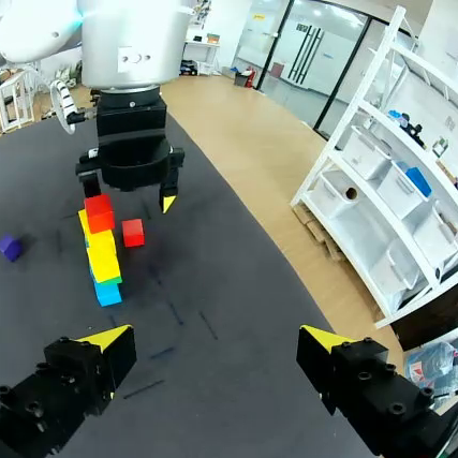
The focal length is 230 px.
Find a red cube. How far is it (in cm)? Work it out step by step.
Location: (133, 227)
Opposite edges: (131, 220), (135, 246)
Size in pixels = sqrt((135 - 131)^2 + (246 - 220)^2) = 26 px
Real size: about 3.9 cm
Distance from the camera = focal length * real size / size in pixels = 230 * 3.9 / 26 = 34.5 cm
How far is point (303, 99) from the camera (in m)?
2.66
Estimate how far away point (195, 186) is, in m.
0.45
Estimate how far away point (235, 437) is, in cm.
21.6
